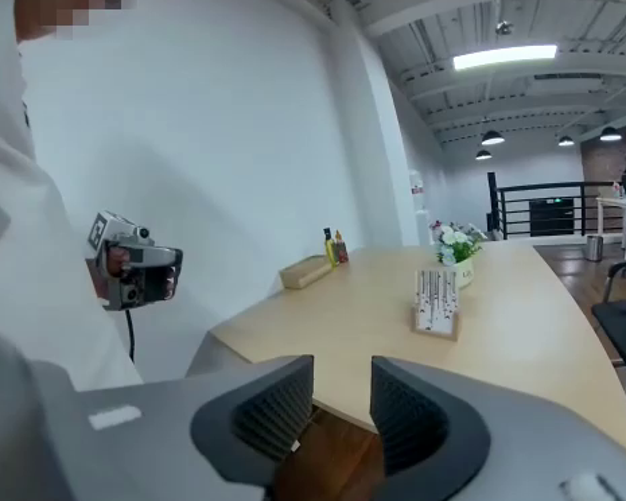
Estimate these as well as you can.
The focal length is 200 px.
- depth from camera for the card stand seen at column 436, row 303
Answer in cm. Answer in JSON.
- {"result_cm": 36.8}
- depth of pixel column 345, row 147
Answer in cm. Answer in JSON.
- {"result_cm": 140.6}
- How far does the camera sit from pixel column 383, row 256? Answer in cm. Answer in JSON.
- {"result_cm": 103.8}
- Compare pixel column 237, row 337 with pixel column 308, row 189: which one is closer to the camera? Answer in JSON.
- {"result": "pixel column 237, row 337"}
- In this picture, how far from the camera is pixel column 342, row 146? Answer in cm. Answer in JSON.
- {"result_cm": 138.4}
